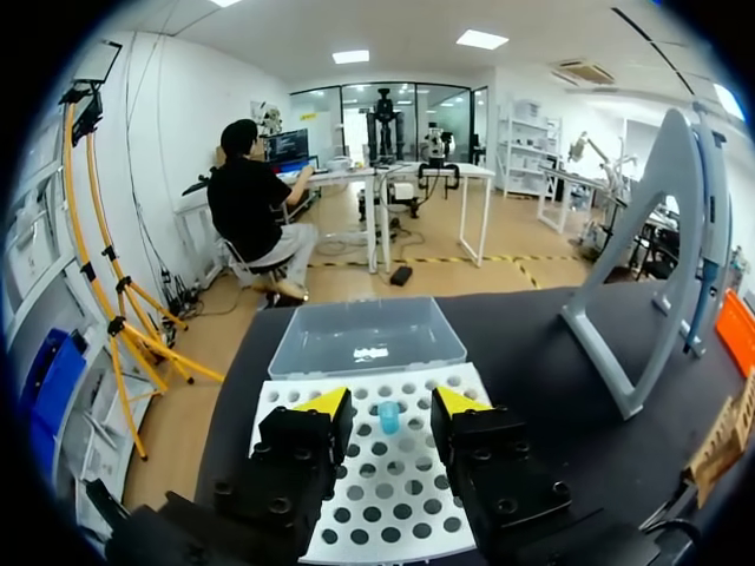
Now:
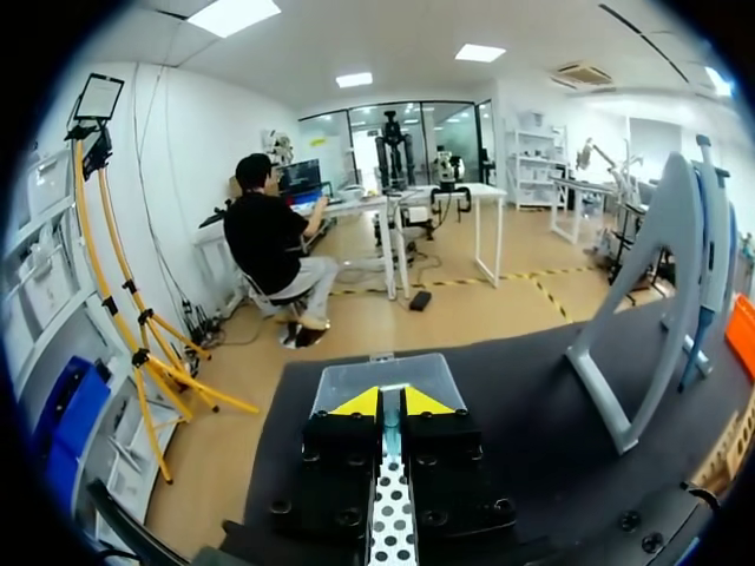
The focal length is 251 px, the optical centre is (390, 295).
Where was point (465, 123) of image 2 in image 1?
[459, 108]
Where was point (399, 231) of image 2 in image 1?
[384, 206]
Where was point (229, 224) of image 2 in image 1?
[212, 190]
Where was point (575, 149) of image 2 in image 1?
[568, 141]
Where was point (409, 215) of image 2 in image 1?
[395, 192]
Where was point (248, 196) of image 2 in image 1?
[232, 161]
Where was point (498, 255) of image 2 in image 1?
[483, 236]
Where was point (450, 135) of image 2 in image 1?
[442, 118]
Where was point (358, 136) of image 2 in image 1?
[349, 113]
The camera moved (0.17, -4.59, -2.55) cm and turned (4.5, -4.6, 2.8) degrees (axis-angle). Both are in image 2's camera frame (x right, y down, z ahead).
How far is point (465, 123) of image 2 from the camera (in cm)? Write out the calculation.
Match in image 1: (459, 108)
Lens distortion: too large to triangulate
Depth ~ 440.4 cm
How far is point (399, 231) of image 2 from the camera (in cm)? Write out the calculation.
Match in image 1: (384, 206)
Lens distortion: small
With the camera's turn undone = (384, 206) rotated by (-4.5, 4.6, -2.8) degrees = (400, 227)
Parallax in y = 227 - 231 = -4 px, too small to triangulate
Depth ~ 158.4 cm
